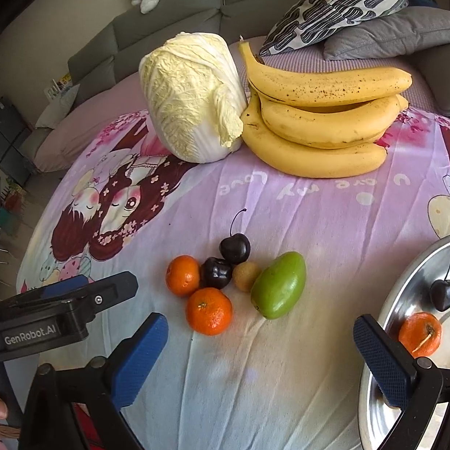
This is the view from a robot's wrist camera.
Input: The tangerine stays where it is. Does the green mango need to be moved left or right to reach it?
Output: right
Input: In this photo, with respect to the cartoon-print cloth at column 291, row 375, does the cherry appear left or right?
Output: right
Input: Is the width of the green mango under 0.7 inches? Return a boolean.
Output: false
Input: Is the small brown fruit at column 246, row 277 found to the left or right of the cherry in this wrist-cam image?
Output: left
